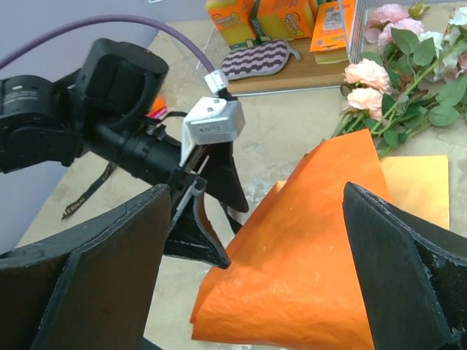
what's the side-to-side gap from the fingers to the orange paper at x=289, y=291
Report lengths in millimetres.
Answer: 35 mm right
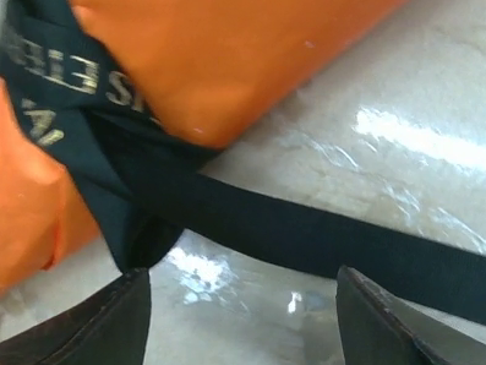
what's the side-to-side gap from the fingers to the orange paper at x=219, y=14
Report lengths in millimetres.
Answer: 7 mm left
